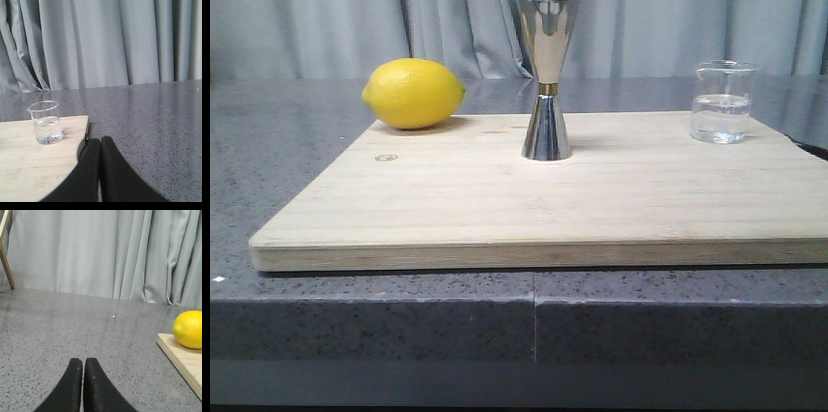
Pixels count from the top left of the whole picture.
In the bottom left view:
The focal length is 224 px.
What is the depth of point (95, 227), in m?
0.710
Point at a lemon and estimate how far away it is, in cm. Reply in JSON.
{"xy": [196, 329], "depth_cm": 36.7}
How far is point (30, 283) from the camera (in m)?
0.770
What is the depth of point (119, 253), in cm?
75.5
